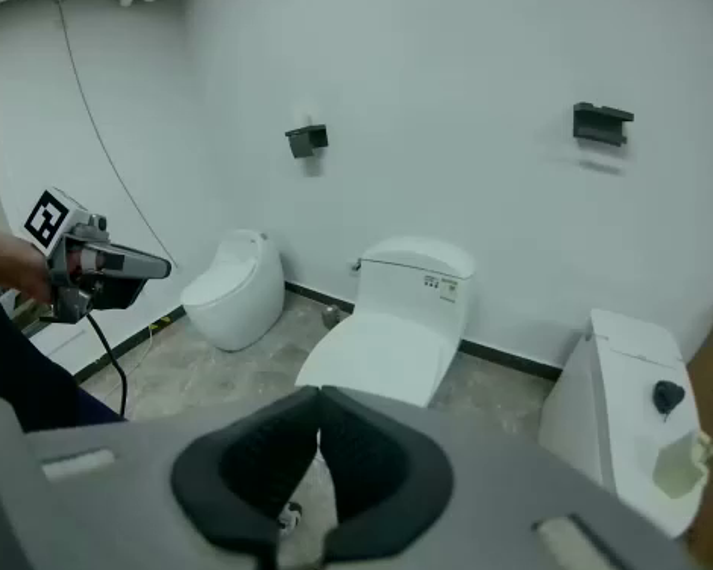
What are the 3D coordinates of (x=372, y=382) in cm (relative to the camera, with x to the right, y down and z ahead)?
(4.7, 26.6, 60.6)

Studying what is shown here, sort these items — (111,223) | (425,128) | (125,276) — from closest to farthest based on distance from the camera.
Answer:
(125,276) → (425,128) → (111,223)

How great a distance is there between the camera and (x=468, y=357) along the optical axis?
117.7cm

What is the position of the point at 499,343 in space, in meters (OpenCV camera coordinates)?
(0.721, 0.294, 1.073)

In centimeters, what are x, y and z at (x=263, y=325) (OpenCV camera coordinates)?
(-58.8, 26.3, 137.5)

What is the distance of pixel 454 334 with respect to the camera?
748mm

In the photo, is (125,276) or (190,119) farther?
(190,119)

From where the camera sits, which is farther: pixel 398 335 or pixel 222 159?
pixel 222 159

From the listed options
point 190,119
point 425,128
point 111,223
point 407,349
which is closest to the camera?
point 407,349

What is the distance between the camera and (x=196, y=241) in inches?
62.86

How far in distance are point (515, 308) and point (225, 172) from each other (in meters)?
2.101

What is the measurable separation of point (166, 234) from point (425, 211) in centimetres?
180.3

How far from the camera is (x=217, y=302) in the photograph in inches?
41.21

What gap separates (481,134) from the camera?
694 mm

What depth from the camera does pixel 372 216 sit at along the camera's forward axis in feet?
3.626

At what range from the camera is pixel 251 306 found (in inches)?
48.42

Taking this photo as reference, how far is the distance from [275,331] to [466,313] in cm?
116.6

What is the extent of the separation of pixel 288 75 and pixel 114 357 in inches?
89.80

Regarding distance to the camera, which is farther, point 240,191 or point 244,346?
point 240,191

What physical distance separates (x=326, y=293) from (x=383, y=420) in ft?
5.031

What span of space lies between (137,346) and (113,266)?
1898mm

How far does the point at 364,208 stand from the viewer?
1.105 metres

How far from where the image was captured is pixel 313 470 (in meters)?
0.753
